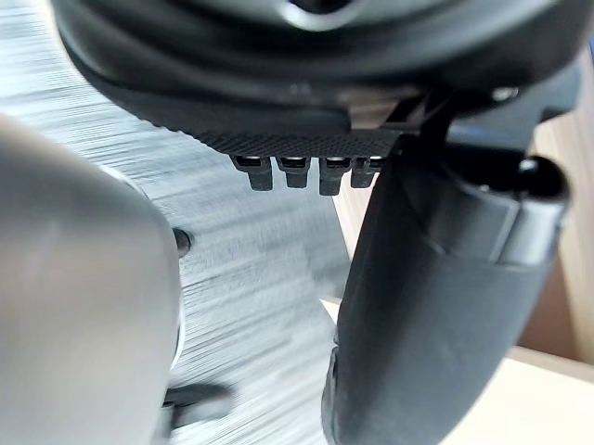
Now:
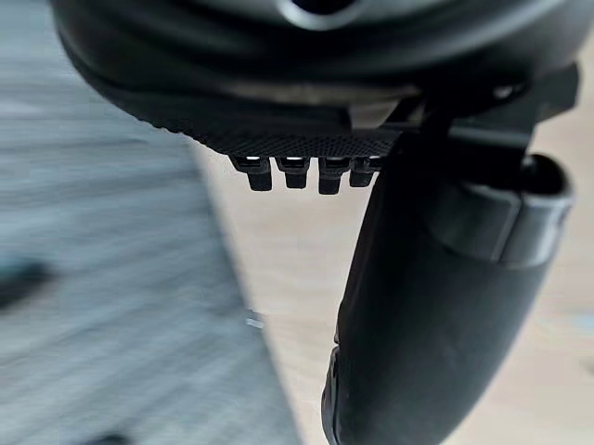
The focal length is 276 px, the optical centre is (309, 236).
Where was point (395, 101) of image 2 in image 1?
on the gripper
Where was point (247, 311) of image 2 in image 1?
hidden
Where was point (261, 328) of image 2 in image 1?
hidden
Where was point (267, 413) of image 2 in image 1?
hidden
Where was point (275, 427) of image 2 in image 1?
hidden
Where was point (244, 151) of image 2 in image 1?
on the gripper
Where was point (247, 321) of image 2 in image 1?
hidden
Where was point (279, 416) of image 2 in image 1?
hidden
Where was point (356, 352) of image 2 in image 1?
on the gripper
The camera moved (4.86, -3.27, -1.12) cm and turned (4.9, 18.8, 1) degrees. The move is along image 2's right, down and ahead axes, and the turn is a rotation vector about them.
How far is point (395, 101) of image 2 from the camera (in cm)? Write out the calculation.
Same point in image 1: it moves with the camera, so can't triangulate
Depth by eye ≈ 4.8 cm
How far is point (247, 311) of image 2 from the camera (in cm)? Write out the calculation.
Same point in image 1: hidden, so can't triangulate
Depth by eye ≈ 71.6 cm
